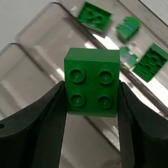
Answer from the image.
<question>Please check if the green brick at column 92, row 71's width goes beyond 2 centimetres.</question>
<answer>Yes.</answer>
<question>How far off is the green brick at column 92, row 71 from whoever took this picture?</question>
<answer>131 millimetres.</answer>
